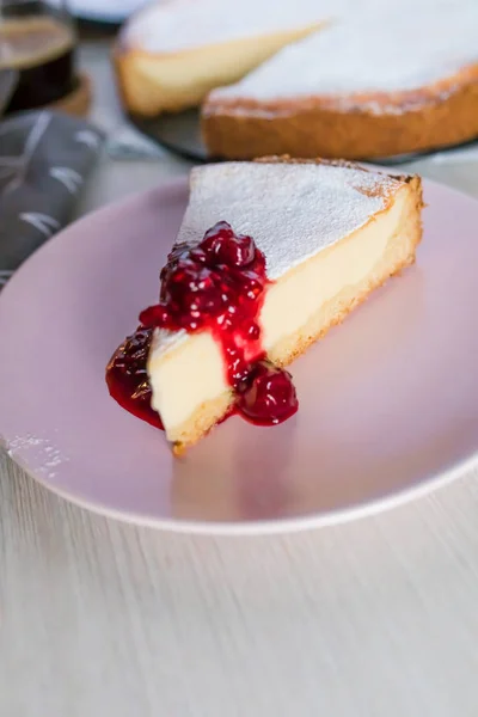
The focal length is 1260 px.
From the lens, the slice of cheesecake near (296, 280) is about 36 cm away.
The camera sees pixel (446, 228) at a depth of 40 cm.
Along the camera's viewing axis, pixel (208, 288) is 34 cm out.
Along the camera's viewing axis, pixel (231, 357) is 35 cm out.
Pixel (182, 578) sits 32 cm from the camera.
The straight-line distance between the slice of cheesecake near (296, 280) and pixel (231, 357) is 3 cm.
